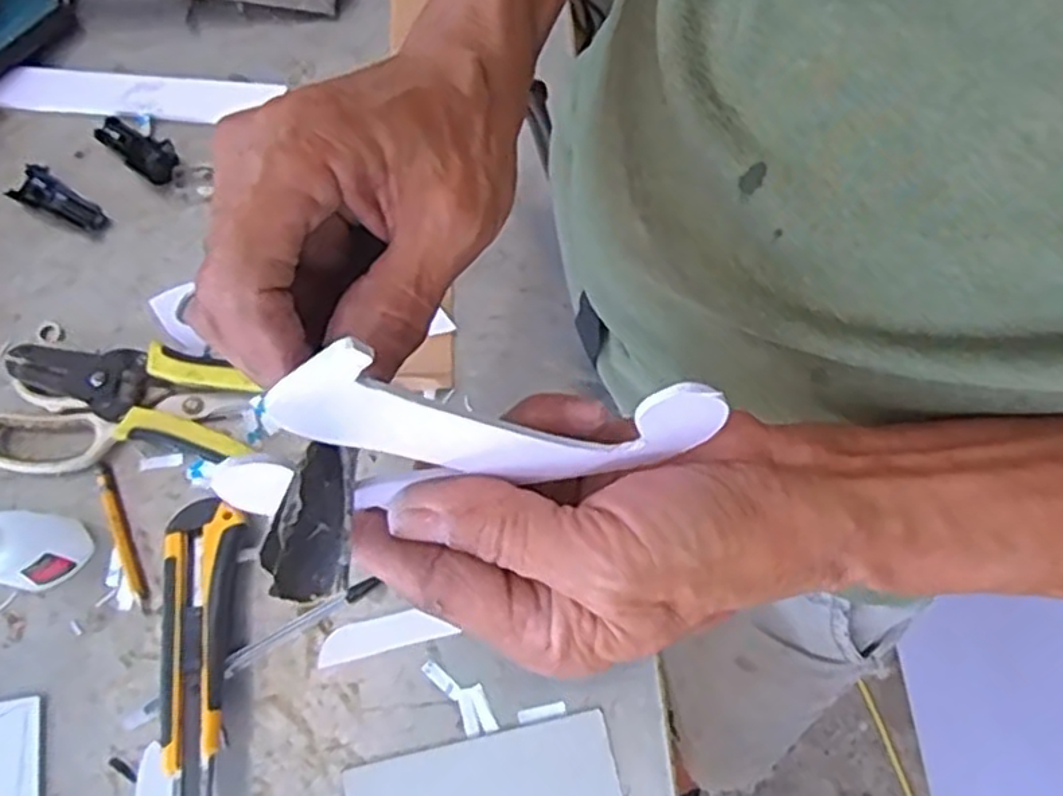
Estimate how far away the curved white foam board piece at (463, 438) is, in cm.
22.3
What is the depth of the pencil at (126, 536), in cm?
48.0
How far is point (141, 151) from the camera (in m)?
0.541
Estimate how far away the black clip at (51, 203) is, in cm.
54.0
